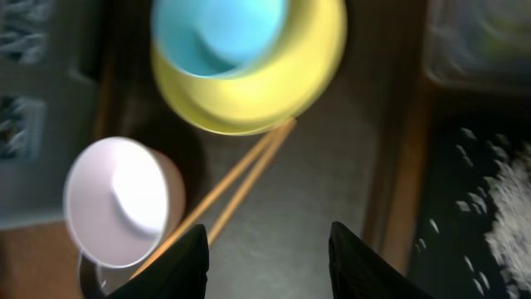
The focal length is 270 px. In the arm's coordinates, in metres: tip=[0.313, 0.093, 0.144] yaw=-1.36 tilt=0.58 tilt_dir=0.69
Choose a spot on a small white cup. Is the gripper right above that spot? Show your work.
Small white cup: pixel (124, 200)
Where the gripper would land: (312, 201)
Offset right in the picture ≈ -0.206 m
Offset up in the picture ≈ -0.008 m
Picture right, in the arm's axes = (cos(yaw), sin(yaw)) = (cos(-1.36), sin(-1.36)) = (0.209, -0.978)
Picture up, in the arm's axes = (-sin(yaw), cos(yaw)) = (0.978, 0.209)
Move = offset right * picture right + offset up * picture up = -0.206 * (0.209, -0.978) + (-0.008) * (0.978, 0.209) = (-0.051, 0.200) m
Target = tip + move = (0.313, 0.093) + (-0.051, 0.200) = (0.262, 0.293) m
Length of the move = sqrt((-0.051)^2 + 0.200^2) = 0.206 m
Lined up (within 0.02 m)? 0.206 >= 0.02, so no
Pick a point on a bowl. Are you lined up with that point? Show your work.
Bowl: pixel (214, 34)
Where the gripper would land: (312, 201)
Offset right in the picture ≈ -0.098 m
Offset up in the picture ≈ 0.164 m
Picture right, in the arm's axes = (cos(yaw), sin(yaw)) = (cos(-1.36), sin(-1.36)) = (0.209, -0.978)
Picture up, in the arm's axes = (-sin(yaw), cos(yaw)) = (0.978, 0.209)
Move = offset right * picture right + offset up * picture up = -0.098 * (0.209, -0.978) + 0.164 * (0.978, 0.209) = (0.140, 0.130) m
Target = tip + move = (0.313, 0.093) + (0.140, 0.130) = (0.453, 0.223) m
Length of the move = sqrt(0.140^2 + 0.130^2) = 0.191 m
Lined up (within 0.02 m)? 0.191 >= 0.02, so no
